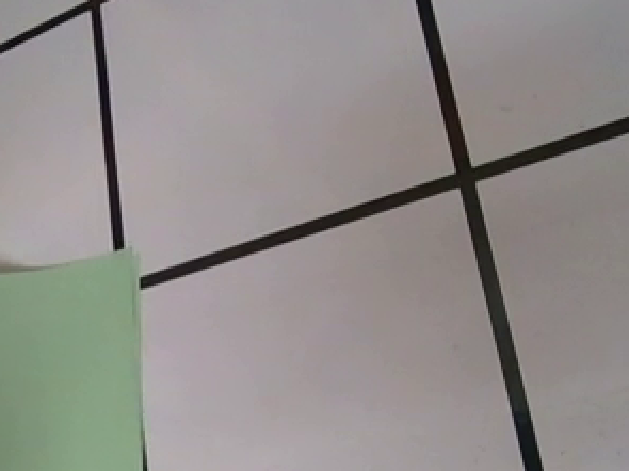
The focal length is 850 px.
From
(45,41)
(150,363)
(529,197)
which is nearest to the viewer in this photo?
(529,197)

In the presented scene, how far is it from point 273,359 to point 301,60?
0.275 feet

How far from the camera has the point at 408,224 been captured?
0.213m

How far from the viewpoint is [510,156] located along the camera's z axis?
0.209 meters

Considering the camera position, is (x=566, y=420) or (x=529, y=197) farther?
(x=529, y=197)

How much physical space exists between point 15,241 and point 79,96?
5.0 cm

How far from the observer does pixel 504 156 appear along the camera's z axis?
210mm

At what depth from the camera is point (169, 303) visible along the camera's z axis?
9.12 inches

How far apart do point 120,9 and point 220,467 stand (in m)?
0.150

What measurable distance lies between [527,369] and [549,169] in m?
0.048

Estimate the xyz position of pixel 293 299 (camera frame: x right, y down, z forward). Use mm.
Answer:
(-6, 17, 218)

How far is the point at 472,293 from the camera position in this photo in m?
0.201

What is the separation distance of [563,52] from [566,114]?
1.6 centimetres

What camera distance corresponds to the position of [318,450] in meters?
0.202

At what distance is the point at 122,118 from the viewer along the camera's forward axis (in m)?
0.259

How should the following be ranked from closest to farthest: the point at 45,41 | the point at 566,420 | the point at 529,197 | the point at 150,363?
1. the point at 566,420
2. the point at 529,197
3. the point at 150,363
4. the point at 45,41

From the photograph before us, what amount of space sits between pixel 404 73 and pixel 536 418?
3.75 inches

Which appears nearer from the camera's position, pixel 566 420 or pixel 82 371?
pixel 566 420

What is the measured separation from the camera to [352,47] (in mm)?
236

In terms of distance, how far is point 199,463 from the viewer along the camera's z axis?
0.697 ft

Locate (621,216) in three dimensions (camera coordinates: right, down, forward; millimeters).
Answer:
(68, -4, 195)

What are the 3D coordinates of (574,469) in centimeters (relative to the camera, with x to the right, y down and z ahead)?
(5.6, 5.0, 17.9)

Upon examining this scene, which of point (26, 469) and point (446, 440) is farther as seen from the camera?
point (26, 469)
